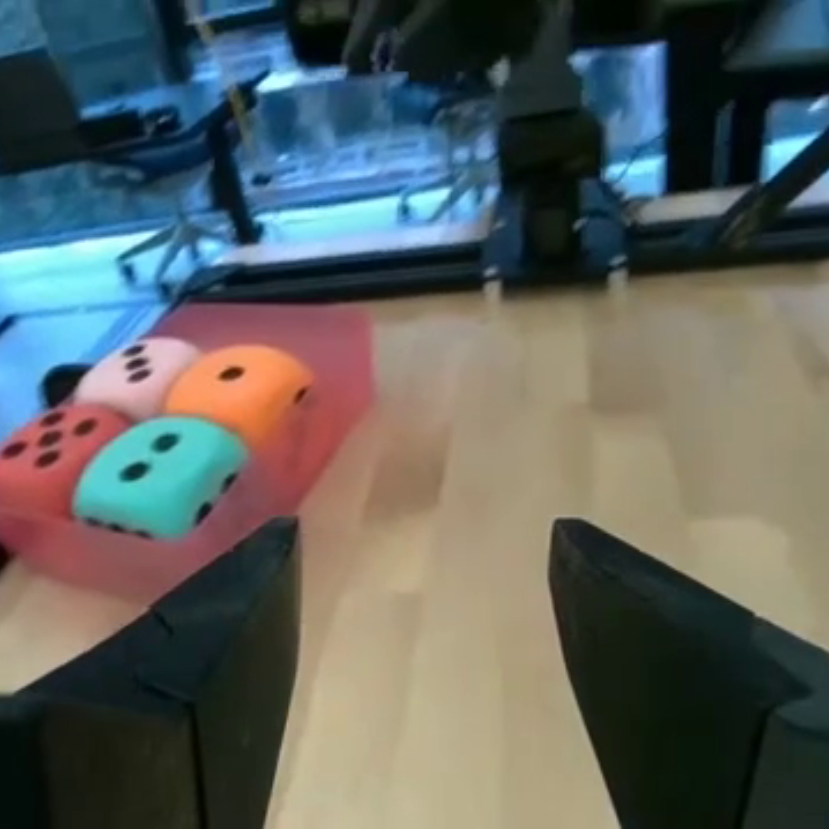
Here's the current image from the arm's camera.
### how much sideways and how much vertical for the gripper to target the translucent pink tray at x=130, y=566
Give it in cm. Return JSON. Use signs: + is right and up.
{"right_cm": -13.5, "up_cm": -16.5}

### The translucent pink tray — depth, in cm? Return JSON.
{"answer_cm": 41.9}

